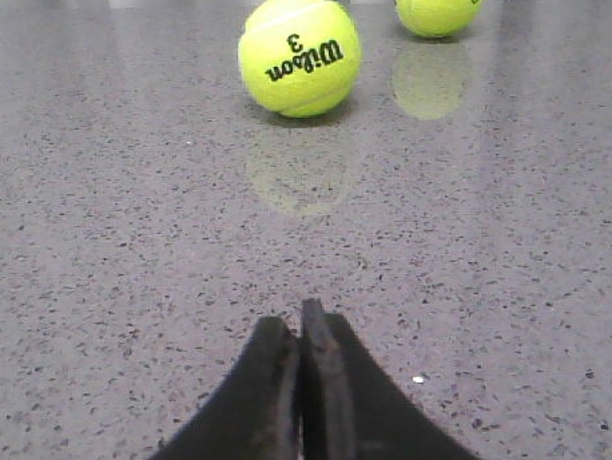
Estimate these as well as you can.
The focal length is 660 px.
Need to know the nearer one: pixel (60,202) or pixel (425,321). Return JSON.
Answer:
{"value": "pixel (425,321)"}
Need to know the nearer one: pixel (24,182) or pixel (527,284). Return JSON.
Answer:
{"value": "pixel (527,284)"}
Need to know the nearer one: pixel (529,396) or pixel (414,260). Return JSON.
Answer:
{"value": "pixel (529,396)"}
